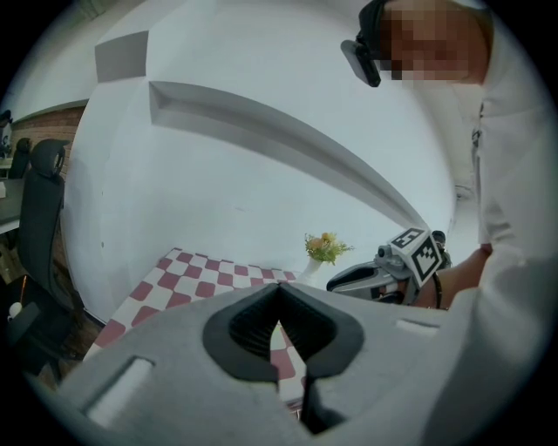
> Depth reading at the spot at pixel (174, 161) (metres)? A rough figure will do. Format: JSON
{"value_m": 0.49}
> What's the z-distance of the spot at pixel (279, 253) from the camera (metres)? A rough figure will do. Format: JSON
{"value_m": 0.74}
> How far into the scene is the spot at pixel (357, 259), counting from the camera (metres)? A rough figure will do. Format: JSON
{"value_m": 0.96}
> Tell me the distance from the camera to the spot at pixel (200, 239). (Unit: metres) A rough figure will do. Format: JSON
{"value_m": 0.61}
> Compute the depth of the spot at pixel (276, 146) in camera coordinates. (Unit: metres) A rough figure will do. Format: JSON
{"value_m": 0.61}
